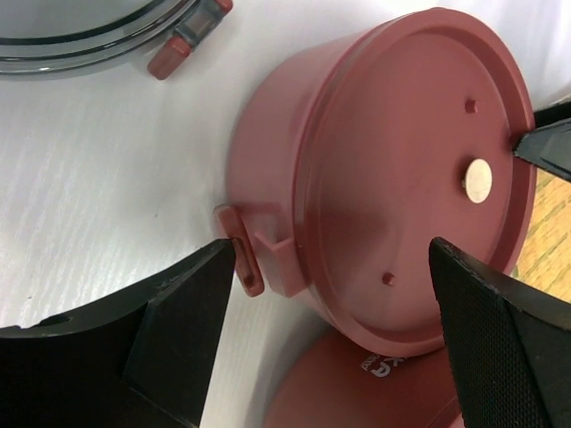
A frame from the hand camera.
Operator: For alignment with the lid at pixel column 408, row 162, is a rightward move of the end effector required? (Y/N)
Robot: Y.
